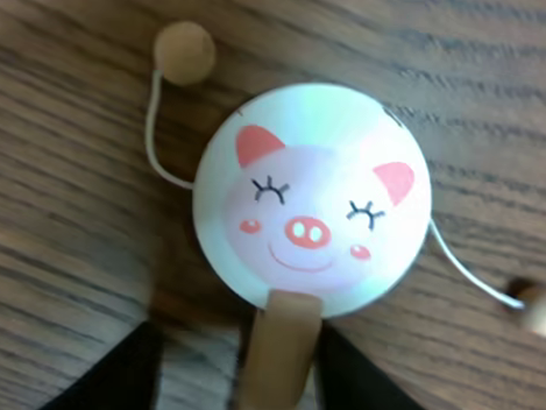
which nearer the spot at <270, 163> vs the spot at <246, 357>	the spot at <270, 163>
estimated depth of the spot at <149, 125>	8.7 cm
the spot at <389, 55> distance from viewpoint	8.9 cm
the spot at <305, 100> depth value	8.0 cm
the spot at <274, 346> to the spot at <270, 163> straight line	4.2 cm
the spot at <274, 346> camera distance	8.7 cm
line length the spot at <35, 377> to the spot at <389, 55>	12.4 cm
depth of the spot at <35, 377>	9.8 cm
